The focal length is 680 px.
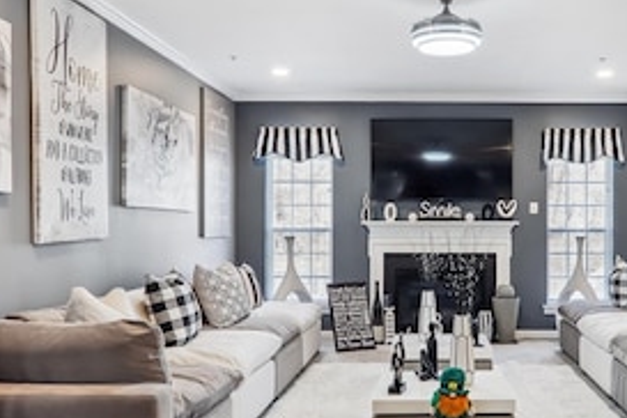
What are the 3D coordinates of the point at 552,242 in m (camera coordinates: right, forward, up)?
(2.74, 7.44, -0.38)

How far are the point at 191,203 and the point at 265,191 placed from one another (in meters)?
1.62

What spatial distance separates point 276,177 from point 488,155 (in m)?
2.44

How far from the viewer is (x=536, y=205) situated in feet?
24.2

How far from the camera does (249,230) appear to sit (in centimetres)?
797

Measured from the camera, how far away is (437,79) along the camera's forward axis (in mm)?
6724

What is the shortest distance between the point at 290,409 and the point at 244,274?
1.82 m

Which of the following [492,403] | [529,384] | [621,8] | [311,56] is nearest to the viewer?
[492,403]

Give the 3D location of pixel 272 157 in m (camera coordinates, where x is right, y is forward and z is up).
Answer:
(-0.41, 7.92, 0.58)

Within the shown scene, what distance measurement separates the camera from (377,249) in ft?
24.4

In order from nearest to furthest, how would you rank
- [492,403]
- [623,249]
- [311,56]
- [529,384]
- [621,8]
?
[492,403], [621,8], [529,384], [311,56], [623,249]

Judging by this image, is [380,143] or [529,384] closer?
[529,384]

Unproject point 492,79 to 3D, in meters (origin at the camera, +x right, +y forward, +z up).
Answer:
(1.79, 6.59, 1.29)

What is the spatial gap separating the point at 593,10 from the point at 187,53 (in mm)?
3394

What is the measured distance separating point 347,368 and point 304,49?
273 centimetres

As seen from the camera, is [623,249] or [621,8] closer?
[621,8]

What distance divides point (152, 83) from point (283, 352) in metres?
2.37

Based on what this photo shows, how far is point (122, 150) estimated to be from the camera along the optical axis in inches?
201

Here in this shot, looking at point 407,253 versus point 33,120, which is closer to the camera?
point 33,120

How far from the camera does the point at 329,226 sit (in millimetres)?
7870

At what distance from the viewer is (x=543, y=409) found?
436 centimetres

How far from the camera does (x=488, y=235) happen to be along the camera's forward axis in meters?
7.25

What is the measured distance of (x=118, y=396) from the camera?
2903 millimetres
